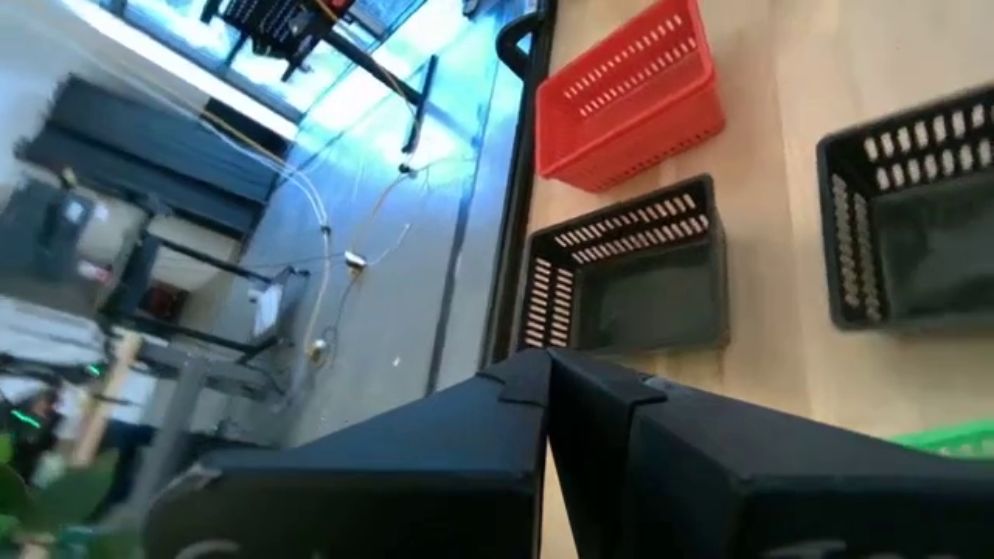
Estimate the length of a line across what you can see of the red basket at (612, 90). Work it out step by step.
Actual size ≈ 11.6 cm
Opposite edges: (597, 46), (655, 163)
Size in pixels = √((655 − 597)² + (163 − 46)²) = 131 px
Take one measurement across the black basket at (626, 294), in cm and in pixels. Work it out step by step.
Actual size ≈ 11.2 cm
Opposite edges: (616, 205), (623, 351)
Size in pixels = √((623 − 616)² + (351 − 205)²) = 146 px
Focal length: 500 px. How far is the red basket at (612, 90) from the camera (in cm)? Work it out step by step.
Depth = focal length × actual size ÷ size in pixels = 500 × 11.6 ÷ 131 = 44.3 cm
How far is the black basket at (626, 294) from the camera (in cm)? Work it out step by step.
Depth = focal length × actual size ÷ size in pixels = 500 × 11.2 ÷ 146 = 38.4 cm
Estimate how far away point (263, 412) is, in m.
3.398
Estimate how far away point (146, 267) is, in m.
3.904
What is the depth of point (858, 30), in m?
0.333
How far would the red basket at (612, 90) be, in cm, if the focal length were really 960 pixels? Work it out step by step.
Depth = focal length × actual size ÷ size in pixels = 960 × 11.6 ÷ 131 = 85.0 cm
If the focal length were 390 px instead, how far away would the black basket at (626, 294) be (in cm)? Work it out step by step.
Depth = focal length × actual size ÷ size in pixels = 390 × 11.2 ÷ 146 = 29.9 cm
